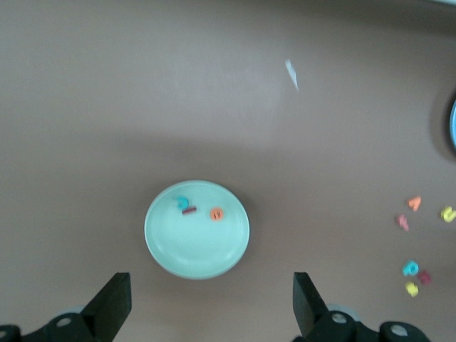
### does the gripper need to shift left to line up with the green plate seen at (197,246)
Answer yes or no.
yes

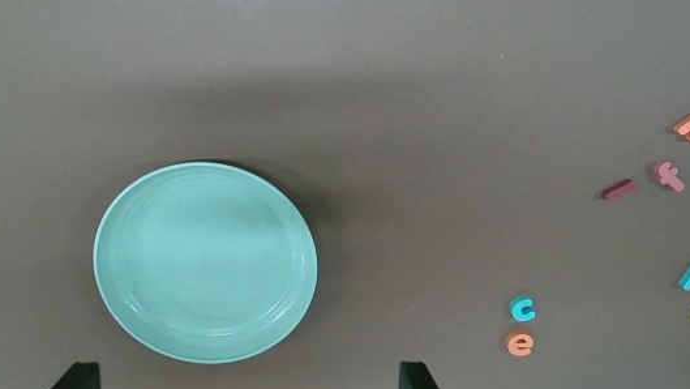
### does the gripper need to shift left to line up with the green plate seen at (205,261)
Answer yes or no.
yes

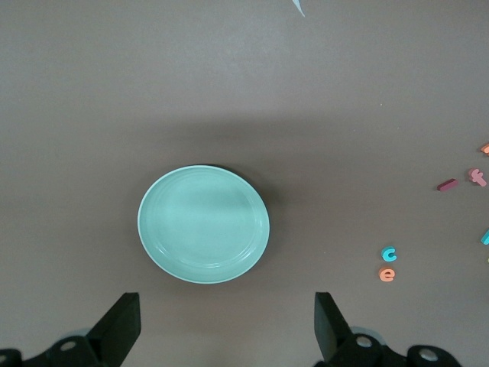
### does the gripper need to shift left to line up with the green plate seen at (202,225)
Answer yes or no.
yes

